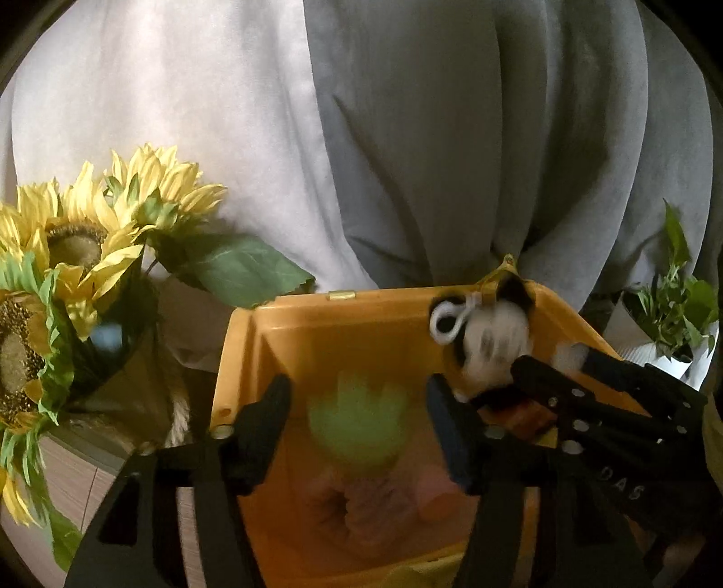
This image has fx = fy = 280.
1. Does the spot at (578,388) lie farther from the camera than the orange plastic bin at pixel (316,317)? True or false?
False
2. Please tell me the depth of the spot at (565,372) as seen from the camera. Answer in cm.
The camera is 14.6 centimeters from the spot at (565,372).
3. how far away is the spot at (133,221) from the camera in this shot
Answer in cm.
That's 8.7 centimeters.
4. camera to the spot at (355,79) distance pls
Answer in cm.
Somewhere near 17.2 centimeters.
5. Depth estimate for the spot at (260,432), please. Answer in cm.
7.7 centimeters from the camera.
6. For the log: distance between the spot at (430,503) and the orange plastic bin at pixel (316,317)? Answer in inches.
I'd say 6.4 inches.
